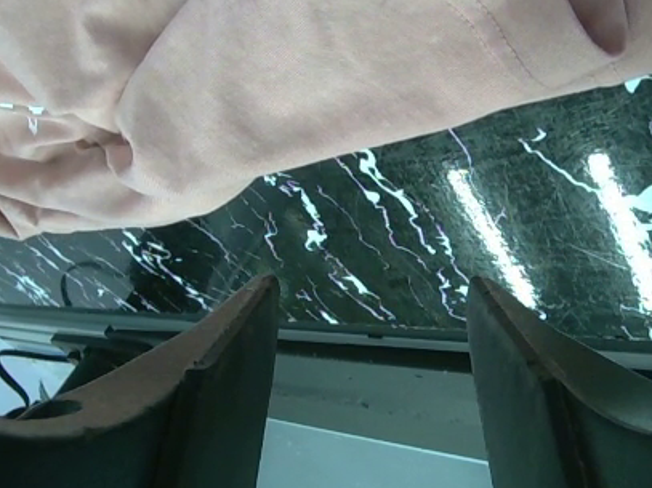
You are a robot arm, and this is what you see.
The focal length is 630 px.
Compared with the fingertips, the cloth seen at (127, 15) sits off to the side by 9.0 centimeters to the left.
To be level with the cloth seen at (127, 15), the gripper must still advance 12.0 centimeters.
